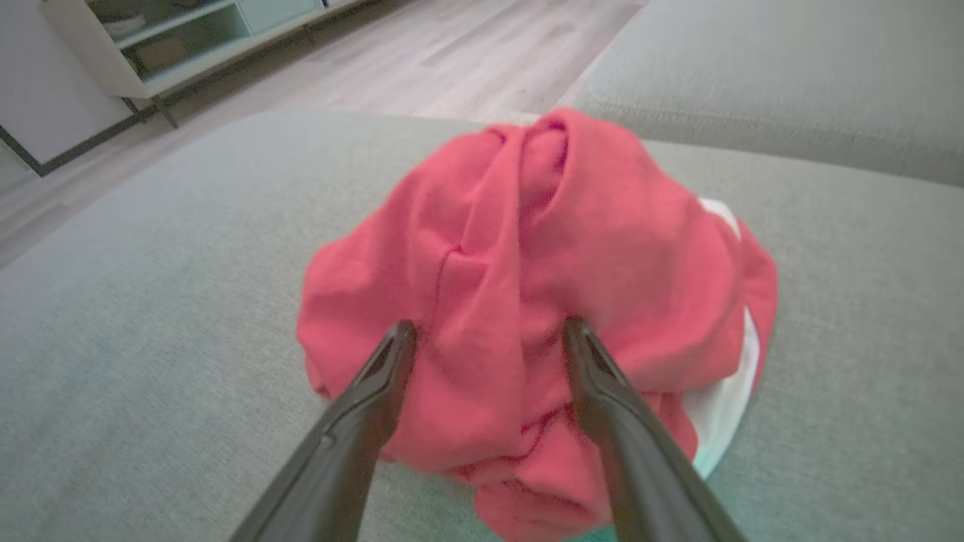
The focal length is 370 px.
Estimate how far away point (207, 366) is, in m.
0.201
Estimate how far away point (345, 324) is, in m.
0.116
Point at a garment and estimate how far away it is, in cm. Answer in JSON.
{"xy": [537, 228], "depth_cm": 9.6}
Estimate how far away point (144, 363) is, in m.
0.211
